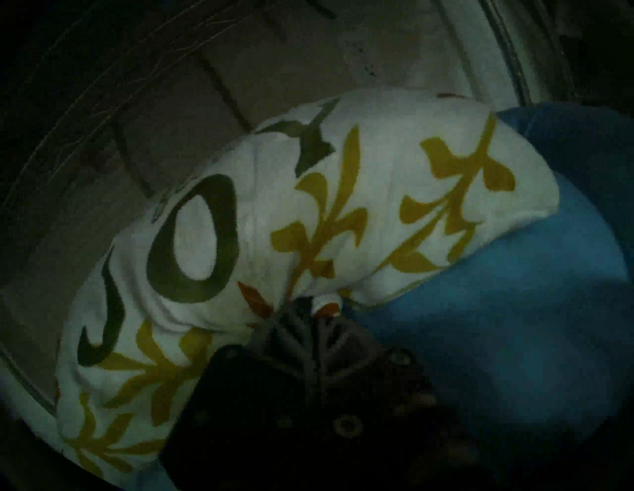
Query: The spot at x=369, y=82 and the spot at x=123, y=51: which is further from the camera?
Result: the spot at x=369, y=82
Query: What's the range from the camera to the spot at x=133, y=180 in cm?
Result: approx. 38.9 centimetres
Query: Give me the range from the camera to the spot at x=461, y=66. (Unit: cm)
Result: approx. 39.5 centimetres
